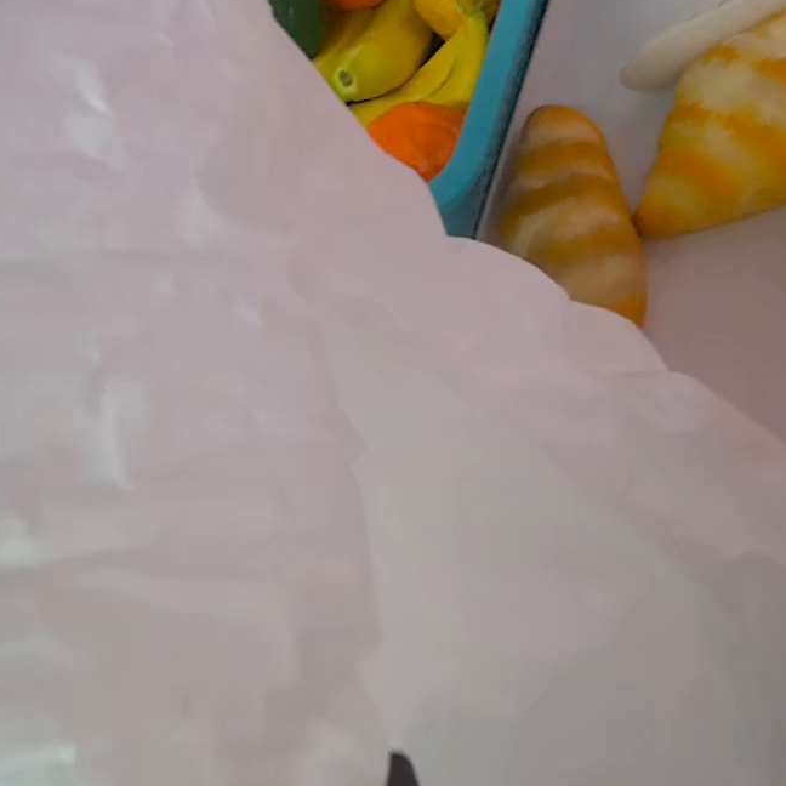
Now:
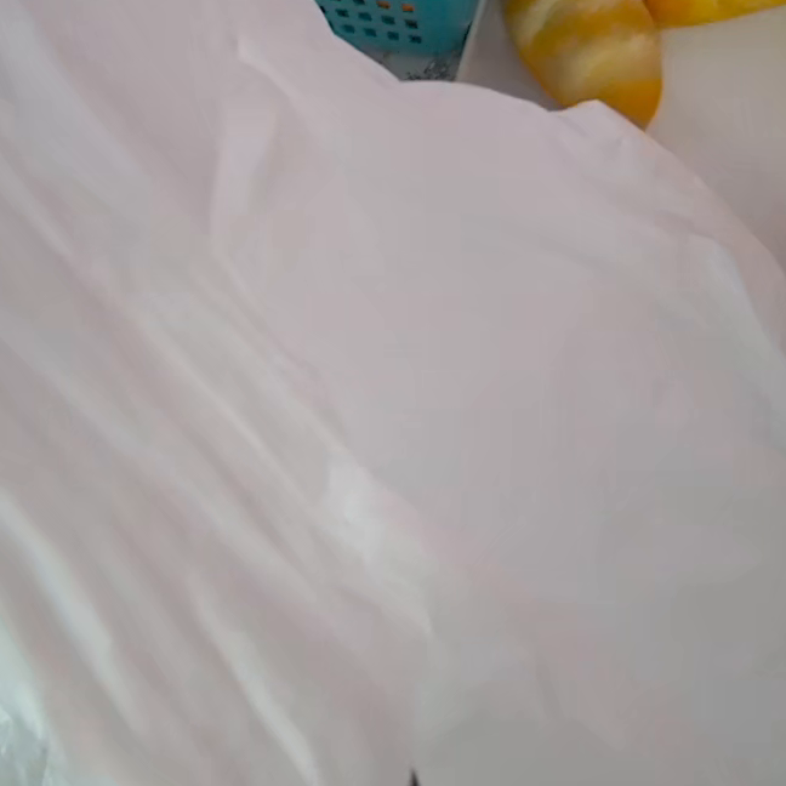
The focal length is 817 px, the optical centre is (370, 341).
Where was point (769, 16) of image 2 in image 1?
[762, 219]
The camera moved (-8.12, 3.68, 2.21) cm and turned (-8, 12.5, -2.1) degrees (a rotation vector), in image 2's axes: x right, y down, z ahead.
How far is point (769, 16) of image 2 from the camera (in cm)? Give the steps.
Same point in image 1: (762, 219)
Lens distortion: small, but non-square pixels can throw off triangulation
Depth ≈ 36.7 cm
